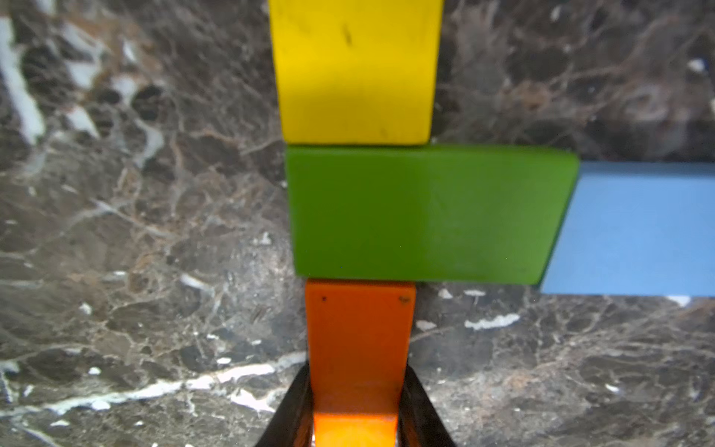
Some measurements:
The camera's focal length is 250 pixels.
distance from fingertips to the long yellow block at pixel (354, 69), in mm? Number only.
92
distance from fingertips to the short glossy orange block at pixel (359, 329), in mm? Number only.
36
distance from fingertips to the light blue block at pixel (634, 228), in mm? Number only.
89
distance from fingertips to the short green block at pixel (425, 212), in mm? Number only.
69
